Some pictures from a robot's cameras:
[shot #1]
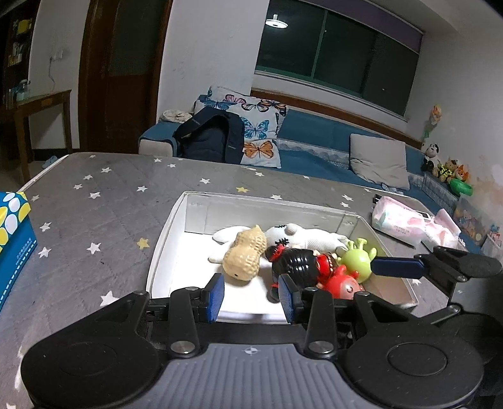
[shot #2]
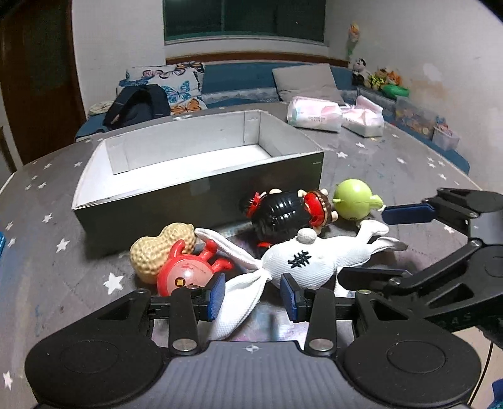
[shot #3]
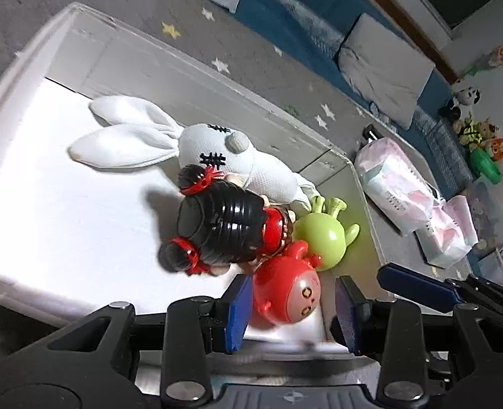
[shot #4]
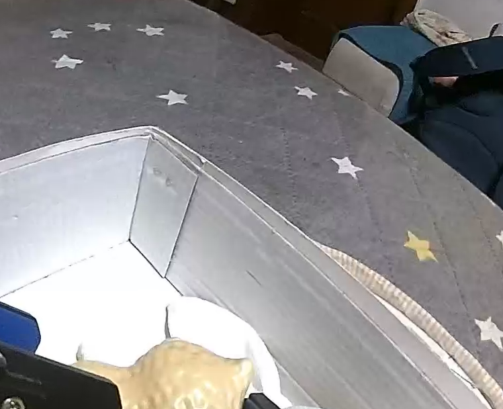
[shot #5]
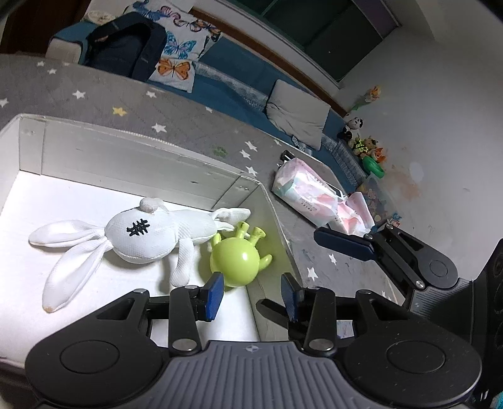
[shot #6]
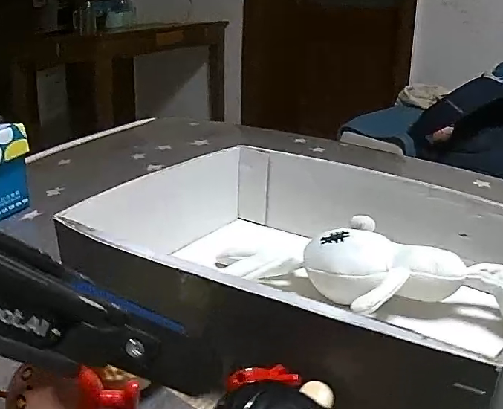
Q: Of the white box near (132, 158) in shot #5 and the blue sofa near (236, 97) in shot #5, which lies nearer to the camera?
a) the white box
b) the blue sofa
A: a
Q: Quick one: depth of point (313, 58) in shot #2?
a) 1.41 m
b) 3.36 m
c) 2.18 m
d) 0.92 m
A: c
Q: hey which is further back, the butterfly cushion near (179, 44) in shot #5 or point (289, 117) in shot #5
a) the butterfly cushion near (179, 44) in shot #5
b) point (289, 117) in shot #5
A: b
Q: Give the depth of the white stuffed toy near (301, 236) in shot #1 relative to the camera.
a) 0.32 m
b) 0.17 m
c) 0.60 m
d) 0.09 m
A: a
